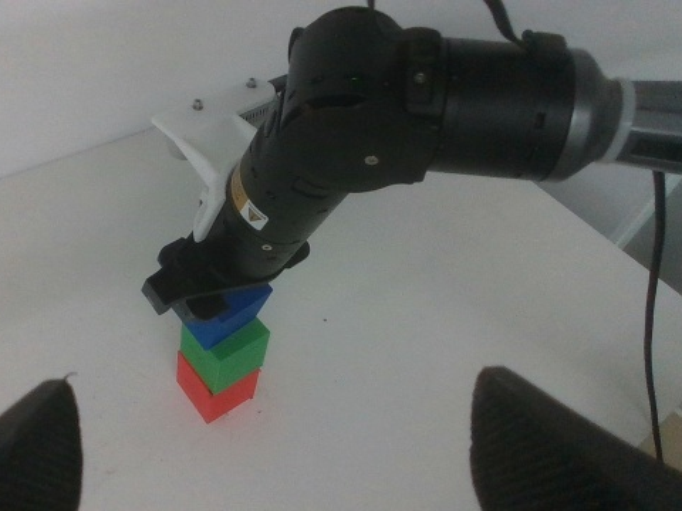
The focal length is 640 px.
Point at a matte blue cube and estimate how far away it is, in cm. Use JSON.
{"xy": [246, 300], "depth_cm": 44.9}
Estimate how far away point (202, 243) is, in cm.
38.0
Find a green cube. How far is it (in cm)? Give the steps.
Location: (223, 362)
Edges: (187, 361), (265, 353)
Size in pixels = sqrt((265 - 187)^2 + (361 - 353)^2) = 78 px
True size ≈ 6.2 cm
Depth = focal length * true size / size in pixels = 640 * 6.2 / 78 = 50.9 cm
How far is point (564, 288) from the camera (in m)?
0.689
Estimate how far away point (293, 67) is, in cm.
27.1
